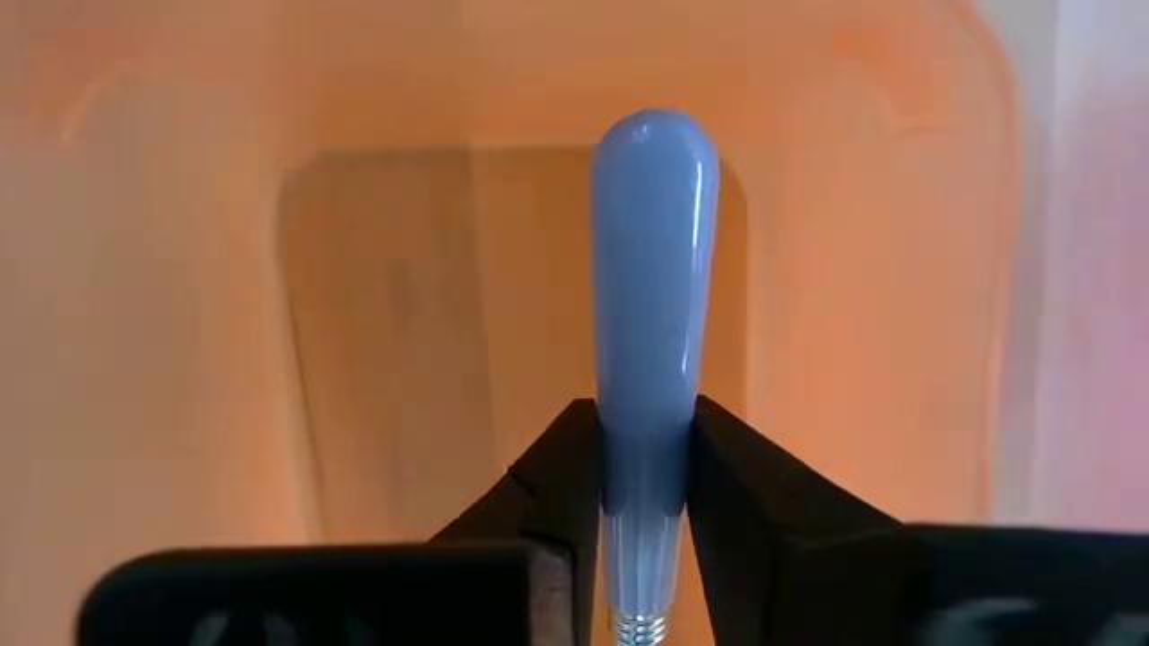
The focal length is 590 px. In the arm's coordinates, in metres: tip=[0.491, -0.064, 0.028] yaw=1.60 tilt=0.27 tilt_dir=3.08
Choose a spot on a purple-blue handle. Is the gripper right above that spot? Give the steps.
Purple-blue handle: at (656, 270)
Going straight down, the gripper lands at: (642, 424)
Offset right in the image ≈ -0.002 m
Offset up in the image ≈ 0.028 m
Image right, in the arm's axes = (cos(yaw), sin(yaw)) = (cos(1.60), sin(1.60)) = (-0.029, 1.000)
Image up, in the arm's axes = (-sin(yaw), cos(yaw)) = (-1.000, -0.029)
Move = offset right × image right + offset up × image up = -0.002 × (-0.029, 1.000) + 0.028 × (-1.000, -0.029) = (-0.028, -0.003) m
Goal = tip + move = (0.491, -0.064) + (-0.028, -0.003) = (0.463, -0.067) m
Length of the move = √((-0.028)² + (-0.003)²) = 0.028 m
Lined up (within 0.02 m)? 0.028 ≥ 0.02, so no
